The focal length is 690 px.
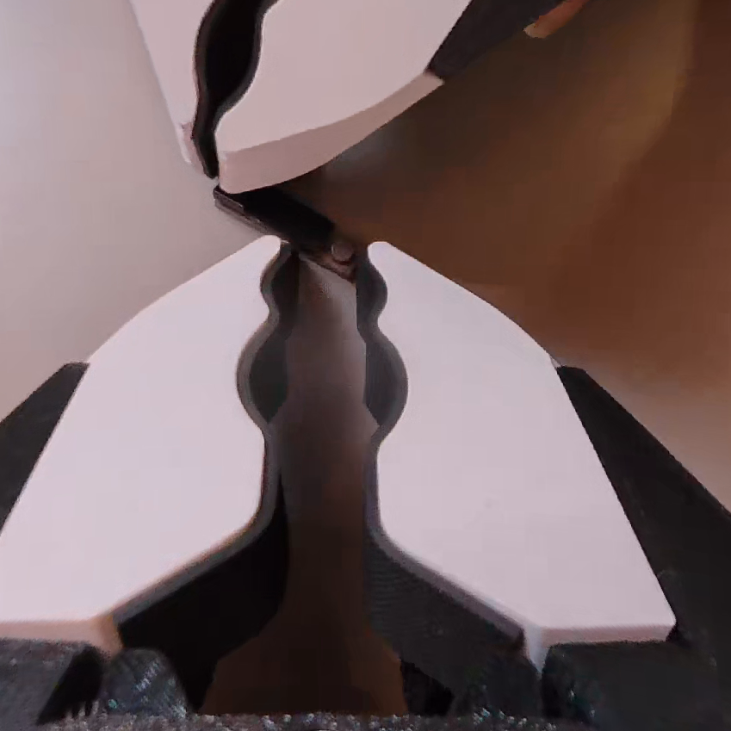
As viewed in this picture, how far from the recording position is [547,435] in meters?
0.086

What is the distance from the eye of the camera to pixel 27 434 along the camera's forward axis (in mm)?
81

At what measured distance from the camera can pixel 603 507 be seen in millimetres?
78

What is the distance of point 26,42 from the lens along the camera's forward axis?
0.137 meters

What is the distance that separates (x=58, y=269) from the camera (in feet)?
0.446

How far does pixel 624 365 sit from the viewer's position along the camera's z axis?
6.20 inches

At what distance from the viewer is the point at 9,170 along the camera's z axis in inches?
5.31

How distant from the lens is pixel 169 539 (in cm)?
7.1

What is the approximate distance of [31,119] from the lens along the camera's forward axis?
13.6cm
